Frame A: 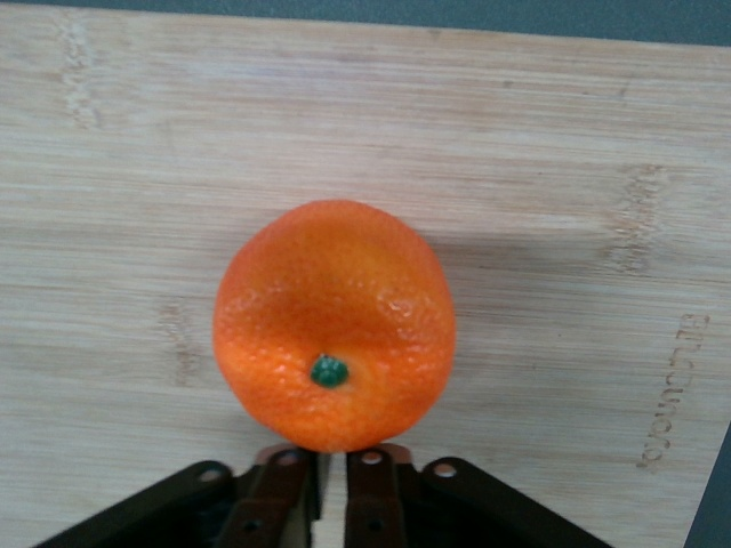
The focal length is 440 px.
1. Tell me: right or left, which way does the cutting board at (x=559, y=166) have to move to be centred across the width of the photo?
left
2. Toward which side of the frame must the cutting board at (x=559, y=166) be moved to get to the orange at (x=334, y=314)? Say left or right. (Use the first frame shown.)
left
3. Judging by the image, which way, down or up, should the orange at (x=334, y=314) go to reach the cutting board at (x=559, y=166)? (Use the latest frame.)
up
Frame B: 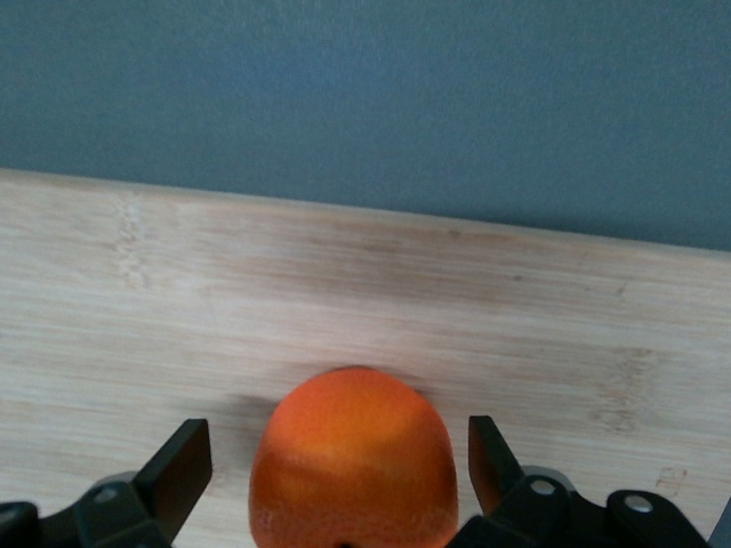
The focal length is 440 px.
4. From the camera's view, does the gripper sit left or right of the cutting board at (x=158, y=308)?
right
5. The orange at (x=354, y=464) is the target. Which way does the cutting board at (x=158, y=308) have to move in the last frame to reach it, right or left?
right
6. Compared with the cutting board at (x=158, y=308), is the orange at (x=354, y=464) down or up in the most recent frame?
down
